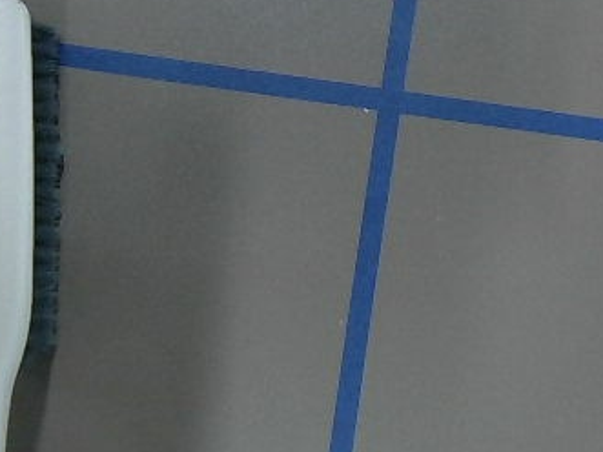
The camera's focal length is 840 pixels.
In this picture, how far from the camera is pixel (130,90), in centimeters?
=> 37.2
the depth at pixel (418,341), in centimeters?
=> 36.6
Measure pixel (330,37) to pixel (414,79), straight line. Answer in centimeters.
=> 4.1
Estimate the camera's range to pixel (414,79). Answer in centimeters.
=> 37.4
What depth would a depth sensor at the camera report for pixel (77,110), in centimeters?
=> 37.1
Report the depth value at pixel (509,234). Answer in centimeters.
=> 37.0
